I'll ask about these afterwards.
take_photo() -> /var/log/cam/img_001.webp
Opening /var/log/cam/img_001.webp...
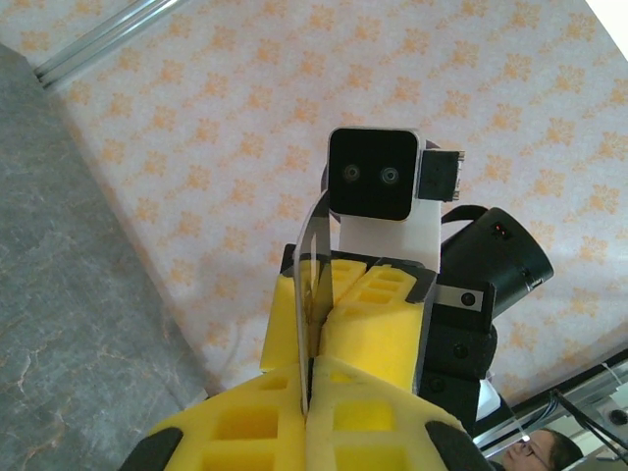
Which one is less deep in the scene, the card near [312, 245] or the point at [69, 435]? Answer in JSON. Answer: {"result": "card near [312, 245]"}
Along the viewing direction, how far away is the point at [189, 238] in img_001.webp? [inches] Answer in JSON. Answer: {"result_in": 29.8}
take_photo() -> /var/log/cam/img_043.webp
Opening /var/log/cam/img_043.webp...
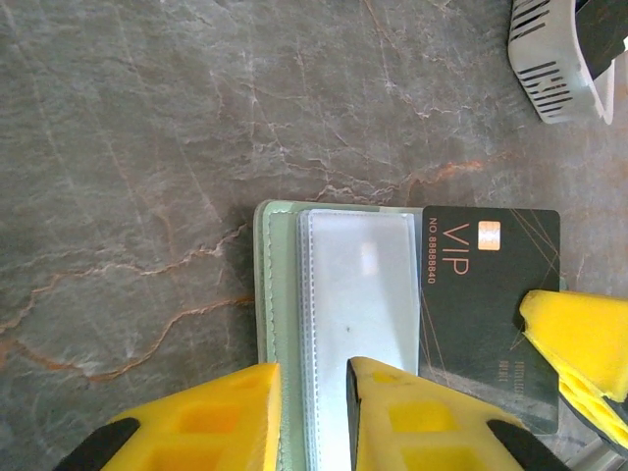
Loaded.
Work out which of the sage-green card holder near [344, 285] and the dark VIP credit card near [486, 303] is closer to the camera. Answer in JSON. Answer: {"result": "sage-green card holder"}
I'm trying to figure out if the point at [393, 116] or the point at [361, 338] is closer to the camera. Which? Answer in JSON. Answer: {"result": "point at [361, 338]"}
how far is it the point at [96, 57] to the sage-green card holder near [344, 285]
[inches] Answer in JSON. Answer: {"result_in": 3.5}
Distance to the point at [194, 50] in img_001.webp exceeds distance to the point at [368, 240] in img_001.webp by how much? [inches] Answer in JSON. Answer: {"result_in": 22.7}
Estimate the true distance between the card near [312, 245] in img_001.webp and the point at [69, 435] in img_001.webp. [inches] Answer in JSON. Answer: {"result_in": 16.7}
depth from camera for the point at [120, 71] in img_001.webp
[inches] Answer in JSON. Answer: {"result_in": 30.7}
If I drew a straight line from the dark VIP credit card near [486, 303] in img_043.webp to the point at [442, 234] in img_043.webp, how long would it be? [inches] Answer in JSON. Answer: {"result_in": 1.2}
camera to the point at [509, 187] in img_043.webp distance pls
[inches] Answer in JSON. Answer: {"result_in": 9.8}
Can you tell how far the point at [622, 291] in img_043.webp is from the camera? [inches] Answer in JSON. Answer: {"result_in": 18.4}
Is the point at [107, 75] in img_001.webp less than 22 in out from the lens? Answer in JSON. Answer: {"result": false}
